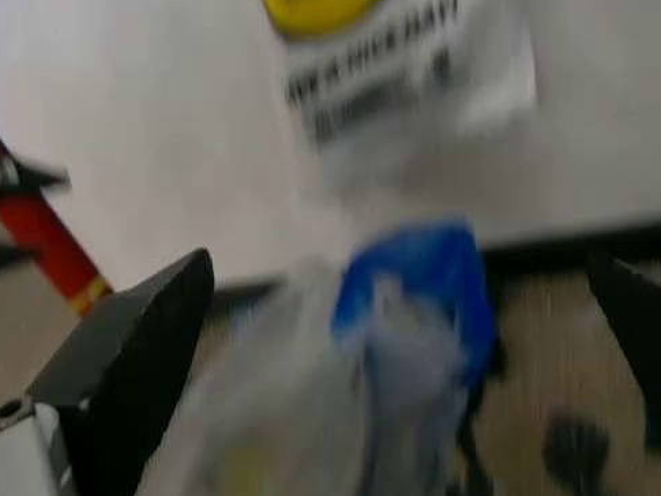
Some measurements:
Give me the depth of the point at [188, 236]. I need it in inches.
30.1 in
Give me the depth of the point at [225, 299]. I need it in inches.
31.5 in
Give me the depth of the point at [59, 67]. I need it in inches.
27.5 in
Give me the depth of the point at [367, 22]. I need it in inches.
17.0 in
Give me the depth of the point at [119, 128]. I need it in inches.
28.0 in
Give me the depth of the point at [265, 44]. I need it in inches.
18.4 in
